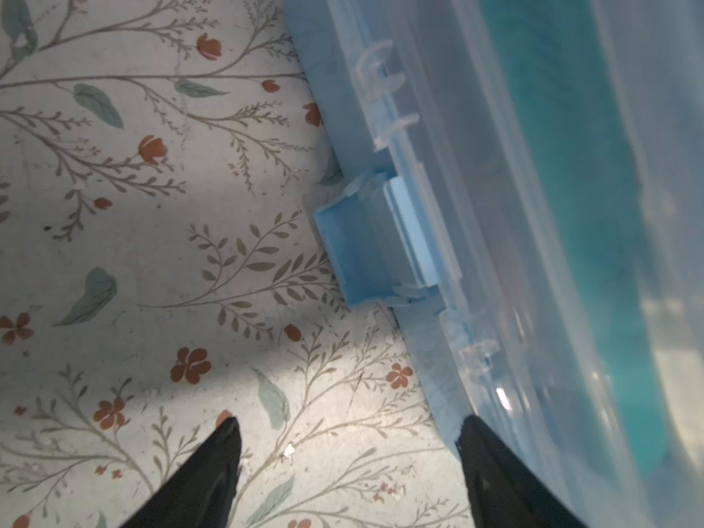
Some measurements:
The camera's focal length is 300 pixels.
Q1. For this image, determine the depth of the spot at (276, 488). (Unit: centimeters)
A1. The spot at (276, 488) sits about 14.6 cm away.

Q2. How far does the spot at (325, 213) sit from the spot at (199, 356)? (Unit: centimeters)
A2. roughly 8.7 cm

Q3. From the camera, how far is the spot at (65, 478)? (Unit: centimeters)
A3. 12.5 cm from the camera.

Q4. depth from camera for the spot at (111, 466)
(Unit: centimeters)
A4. Looks like 12.9 cm.

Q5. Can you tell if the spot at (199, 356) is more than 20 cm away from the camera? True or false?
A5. false

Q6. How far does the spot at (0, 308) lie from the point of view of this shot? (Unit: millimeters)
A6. Its depth is about 120 mm.

